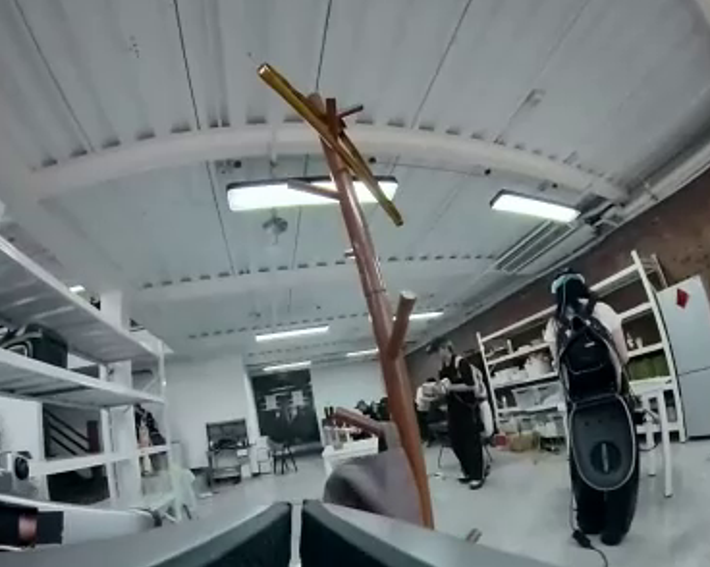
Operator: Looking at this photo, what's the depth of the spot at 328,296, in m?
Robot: 4.54
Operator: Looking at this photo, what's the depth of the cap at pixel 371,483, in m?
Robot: 0.28
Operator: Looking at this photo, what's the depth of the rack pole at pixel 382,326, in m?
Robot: 0.40
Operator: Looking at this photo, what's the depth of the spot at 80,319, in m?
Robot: 1.27
